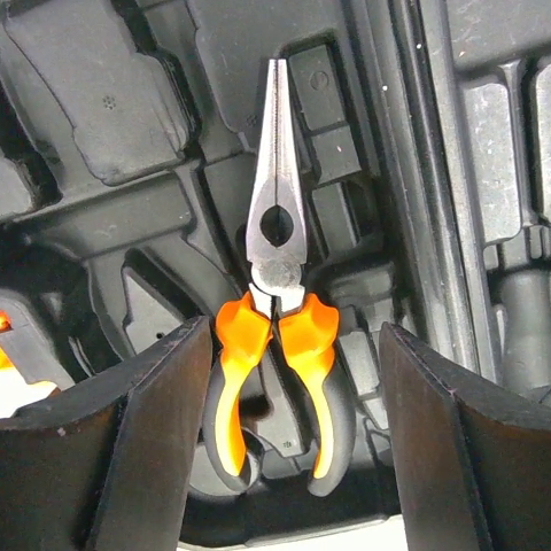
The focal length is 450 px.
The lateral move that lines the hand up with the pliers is 4 mm to the left.
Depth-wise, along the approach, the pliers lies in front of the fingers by 9 mm.
